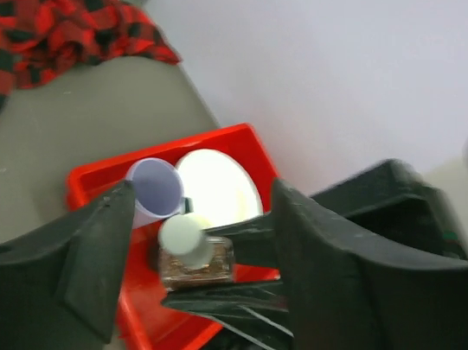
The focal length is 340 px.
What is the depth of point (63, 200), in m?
0.516
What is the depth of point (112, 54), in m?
0.701
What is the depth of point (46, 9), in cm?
56.2
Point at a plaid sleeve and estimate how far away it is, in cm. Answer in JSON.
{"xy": [53, 21], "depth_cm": 56.6}
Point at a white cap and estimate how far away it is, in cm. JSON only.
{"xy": [182, 237], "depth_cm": 13.2}
